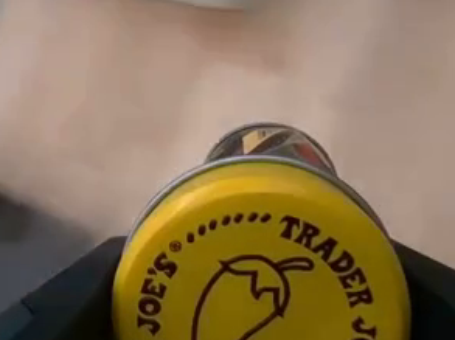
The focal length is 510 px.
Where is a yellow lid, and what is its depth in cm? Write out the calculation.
Pixel: (261, 306)
Edge pixels: (114, 307), (409, 307)
Apparent span = 409 - 114 = 295 px
Real span ~ 4.5 cm
Depth = focal length * real span / apparent span = 510 * 4.5 / 295 = 7.8 cm
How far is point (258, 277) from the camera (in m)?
0.075
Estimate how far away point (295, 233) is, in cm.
7.3
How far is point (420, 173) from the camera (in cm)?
31.8
